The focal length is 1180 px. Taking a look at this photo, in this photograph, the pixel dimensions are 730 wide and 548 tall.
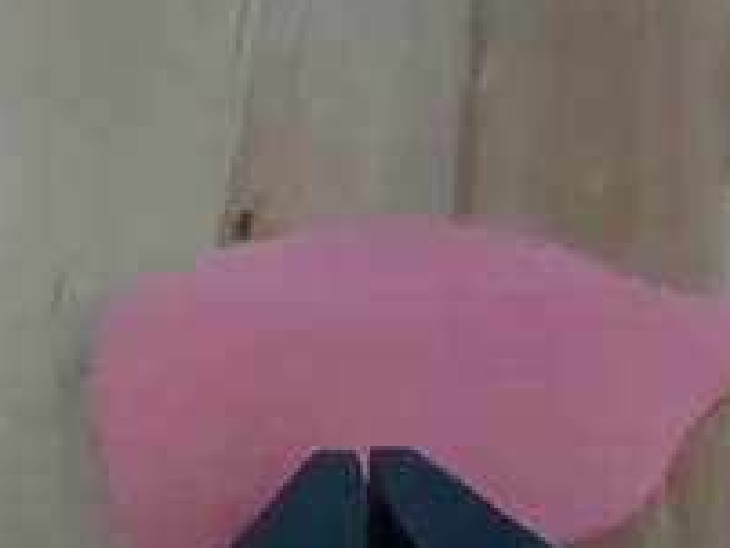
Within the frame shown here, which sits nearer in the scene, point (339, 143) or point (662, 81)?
point (339, 143)

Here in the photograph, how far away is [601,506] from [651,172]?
0.048m

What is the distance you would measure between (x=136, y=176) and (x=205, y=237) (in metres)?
0.011

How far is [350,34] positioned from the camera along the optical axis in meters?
0.152

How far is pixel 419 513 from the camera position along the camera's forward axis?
8.9 cm

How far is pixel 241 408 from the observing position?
0.395ft

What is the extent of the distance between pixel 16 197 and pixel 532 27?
0.074m

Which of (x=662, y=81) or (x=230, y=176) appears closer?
(x=230, y=176)

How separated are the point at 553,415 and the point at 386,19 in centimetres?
5.8

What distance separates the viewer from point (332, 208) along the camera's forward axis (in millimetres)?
137

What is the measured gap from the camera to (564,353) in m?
0.134

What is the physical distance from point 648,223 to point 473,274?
0.027 metres

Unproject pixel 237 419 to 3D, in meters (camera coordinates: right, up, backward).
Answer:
(-0.013, -0.015, -0.119)

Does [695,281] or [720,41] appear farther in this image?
[720,41]

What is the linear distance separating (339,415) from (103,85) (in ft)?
0.161

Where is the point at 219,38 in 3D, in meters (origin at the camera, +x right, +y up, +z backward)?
(-0.018, 0.029, -0.146)

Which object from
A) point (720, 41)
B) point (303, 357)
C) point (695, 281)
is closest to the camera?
point (303, 357)

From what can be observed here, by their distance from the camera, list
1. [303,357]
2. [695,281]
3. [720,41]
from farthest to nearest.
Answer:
[720,41]
[695,281]
[303,357]

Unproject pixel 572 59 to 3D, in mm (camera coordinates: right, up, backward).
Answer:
(27, 28, -160)

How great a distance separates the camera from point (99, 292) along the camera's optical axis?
12.4 cm

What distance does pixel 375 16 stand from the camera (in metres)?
0.155

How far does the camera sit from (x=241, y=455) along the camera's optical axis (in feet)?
0.386

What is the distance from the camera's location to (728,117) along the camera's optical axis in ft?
0.533
